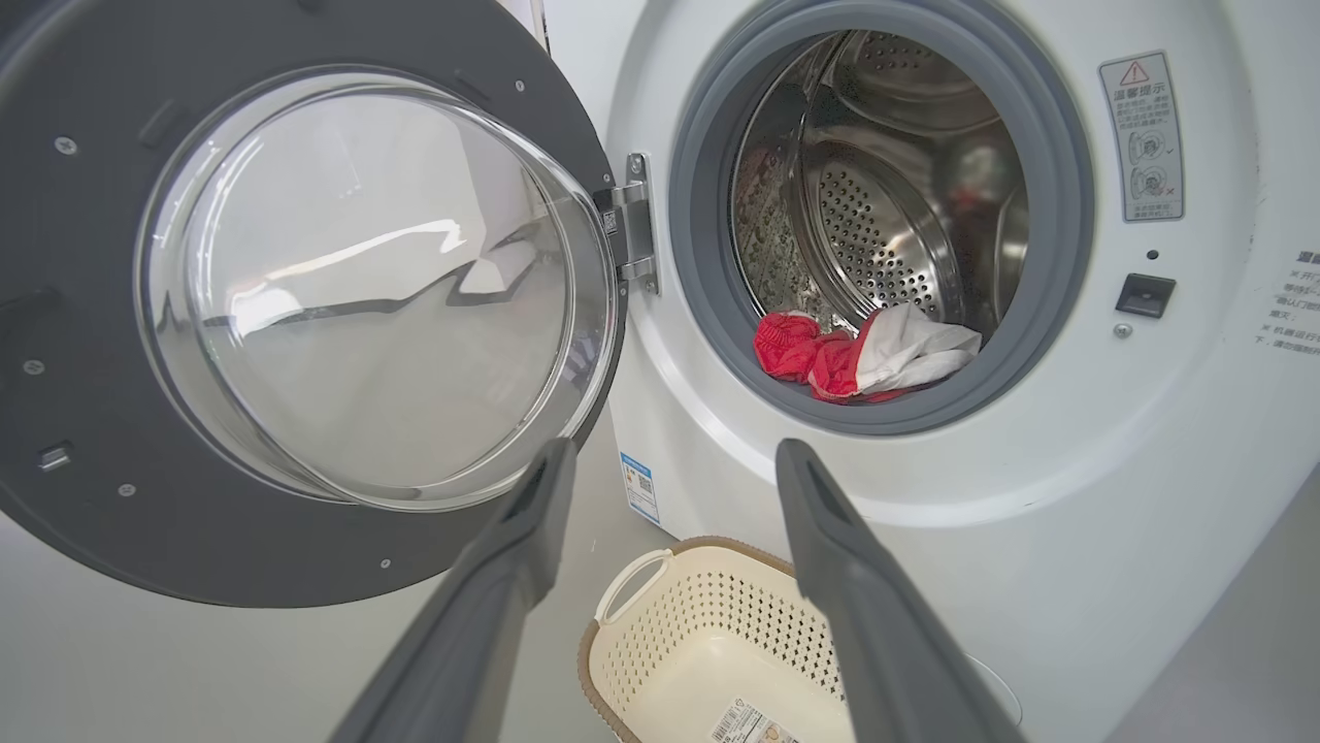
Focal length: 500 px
When you look at this picture and think about how far things are from the camera, which would you say is nearer, the sticker or the small blue label?
the sticker
wondering how long the sticker is
3.2 inches
Depth of the perforated steel drum from the viewer?
27.4 inches
